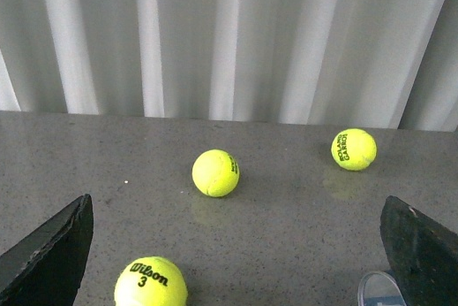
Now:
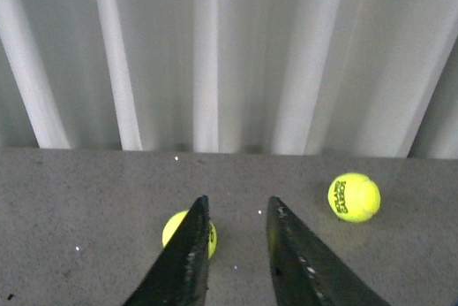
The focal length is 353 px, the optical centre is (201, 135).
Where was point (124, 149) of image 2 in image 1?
[147, 115]
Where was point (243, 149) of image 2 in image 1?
[253, 118]
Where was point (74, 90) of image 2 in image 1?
[106, 60]
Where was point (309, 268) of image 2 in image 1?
on the gripper
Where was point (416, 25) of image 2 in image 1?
[403, 5]
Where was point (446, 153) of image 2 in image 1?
[431, 124]
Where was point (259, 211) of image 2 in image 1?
[272, 162]
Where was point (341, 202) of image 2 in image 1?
[344, 151]
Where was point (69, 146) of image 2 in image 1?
[98, 111]
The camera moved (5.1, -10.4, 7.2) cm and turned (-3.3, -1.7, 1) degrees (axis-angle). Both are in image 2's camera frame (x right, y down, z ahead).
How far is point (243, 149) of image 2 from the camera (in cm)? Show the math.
Same point in image 1: (253, 118)
Lens distortion: small
Corrected for the turn = (253, 118) rotated by (3.3, 1.7, -1) degrees = (264, 96)
Disparity in y = 96 - 149 = -53 px
Pixels from centre = 96 - 135 = -39 px
Depth = (focal length * move down - pixels from centre * move ahead) / disparity = (353 * (-10.4) - (-39) * 7.2) / (-53) = (-3671.2 - (-280.8)) / (-53) = -3390.4 / (-53) = 64.0 cm
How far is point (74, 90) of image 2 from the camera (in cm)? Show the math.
Same point in image 1: (106, 60)
Lens distortion: small
Corrected for the turn = (106, 60) rotated by (3.3, 1.7, -1) degrees = (114, 41)
Disparity in y = 41 - 90 = -49 px
Pixels from centre = 41 - 135 = -94 px
Depth = (focal length * move down - pixels from centre * move ahead) / disparity = (353 * (-10.4) - (-94) * 7.2) / (-49) = (-3671.2 - (-676.8)) / (-49) = -2994.4 / (-49) = 61.1 cm
